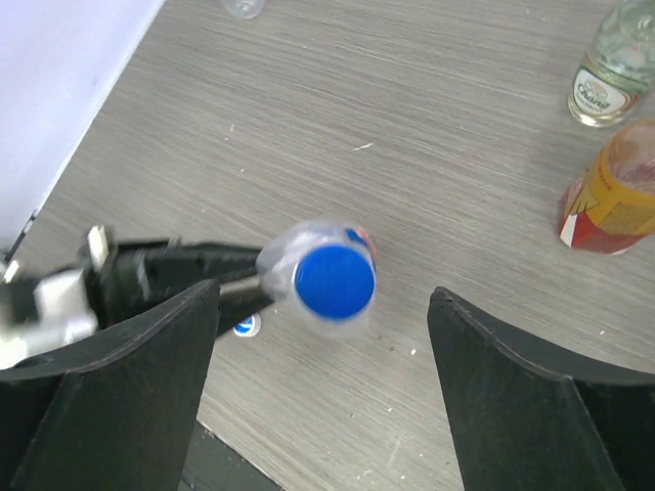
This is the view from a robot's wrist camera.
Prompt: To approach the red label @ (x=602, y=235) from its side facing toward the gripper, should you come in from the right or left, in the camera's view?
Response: left

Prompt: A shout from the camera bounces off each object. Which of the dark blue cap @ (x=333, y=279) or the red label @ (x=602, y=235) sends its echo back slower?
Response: the red label

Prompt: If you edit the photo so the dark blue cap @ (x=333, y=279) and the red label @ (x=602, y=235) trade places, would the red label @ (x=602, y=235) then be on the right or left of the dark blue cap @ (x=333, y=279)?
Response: left

